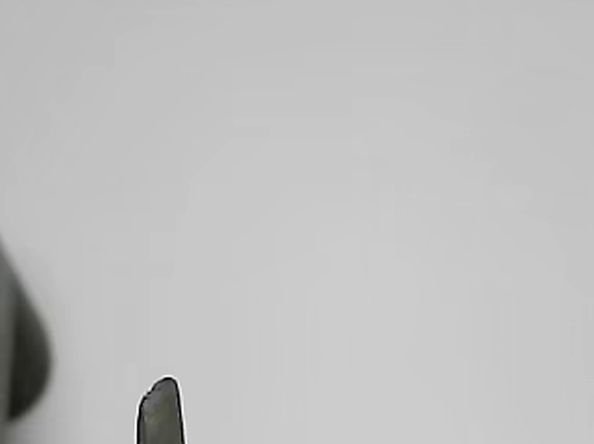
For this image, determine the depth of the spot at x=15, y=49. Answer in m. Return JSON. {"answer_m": 0.415}
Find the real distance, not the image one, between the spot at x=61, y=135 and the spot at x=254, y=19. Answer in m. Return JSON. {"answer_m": 0.073}
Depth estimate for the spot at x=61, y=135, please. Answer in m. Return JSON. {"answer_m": 0.396}
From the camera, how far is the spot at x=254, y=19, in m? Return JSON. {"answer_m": 0.412}
